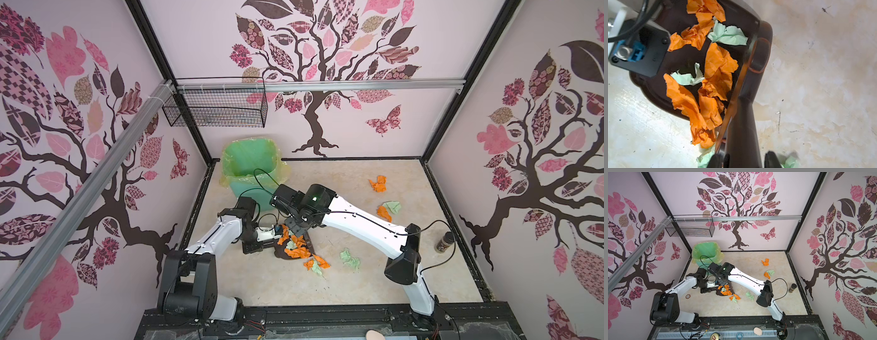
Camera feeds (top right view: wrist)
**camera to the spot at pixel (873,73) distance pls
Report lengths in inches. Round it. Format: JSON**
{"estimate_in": 13}

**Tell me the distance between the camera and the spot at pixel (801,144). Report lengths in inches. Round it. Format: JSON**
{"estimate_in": 13}

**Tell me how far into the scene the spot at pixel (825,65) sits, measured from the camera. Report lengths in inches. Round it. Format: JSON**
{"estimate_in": 13}

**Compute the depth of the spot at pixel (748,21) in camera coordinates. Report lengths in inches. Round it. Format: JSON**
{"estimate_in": 10}

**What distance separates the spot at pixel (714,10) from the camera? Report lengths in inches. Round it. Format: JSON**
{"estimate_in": 9}

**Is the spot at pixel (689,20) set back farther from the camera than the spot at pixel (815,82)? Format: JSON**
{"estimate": false}

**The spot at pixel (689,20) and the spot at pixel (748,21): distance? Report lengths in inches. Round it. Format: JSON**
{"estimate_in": 3}

